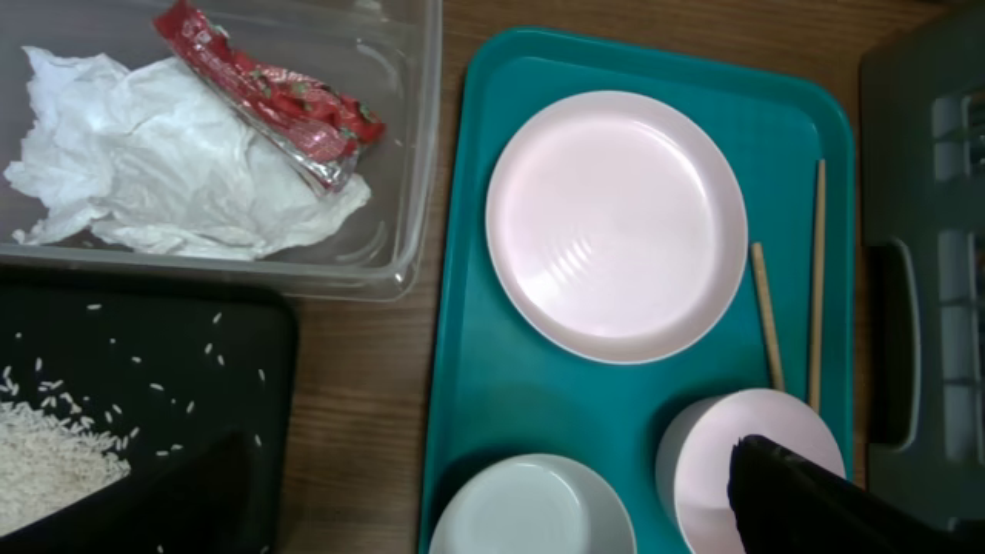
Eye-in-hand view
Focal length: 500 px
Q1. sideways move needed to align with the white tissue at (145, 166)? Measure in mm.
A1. left by 198 millimetres

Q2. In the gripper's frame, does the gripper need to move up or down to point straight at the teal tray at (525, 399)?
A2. down

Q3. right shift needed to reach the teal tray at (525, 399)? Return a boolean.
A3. true

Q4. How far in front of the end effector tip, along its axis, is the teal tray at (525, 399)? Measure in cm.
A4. 19.4 centimetres

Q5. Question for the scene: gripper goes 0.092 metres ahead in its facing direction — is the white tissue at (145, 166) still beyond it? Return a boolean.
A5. true

